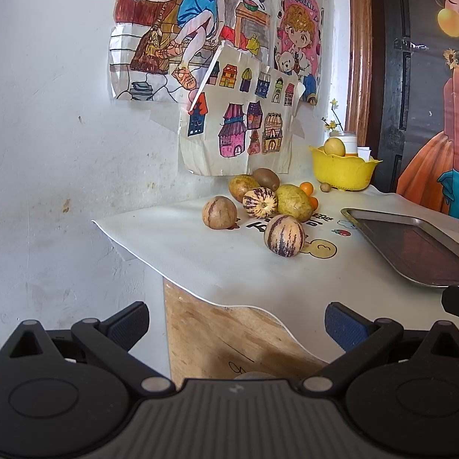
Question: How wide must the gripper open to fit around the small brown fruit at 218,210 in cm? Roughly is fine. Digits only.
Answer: 5

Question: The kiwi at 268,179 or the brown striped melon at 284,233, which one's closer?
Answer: brown striped melon

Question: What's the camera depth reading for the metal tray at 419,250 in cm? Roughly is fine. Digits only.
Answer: 37

